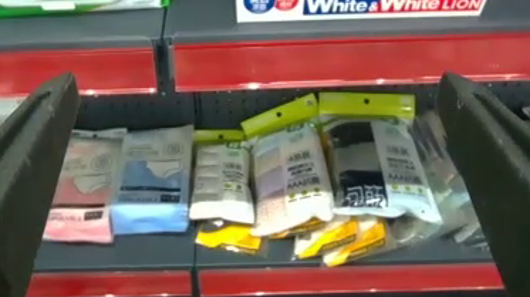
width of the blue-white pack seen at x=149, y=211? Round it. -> around 4 in
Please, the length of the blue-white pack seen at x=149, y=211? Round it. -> around 7 in
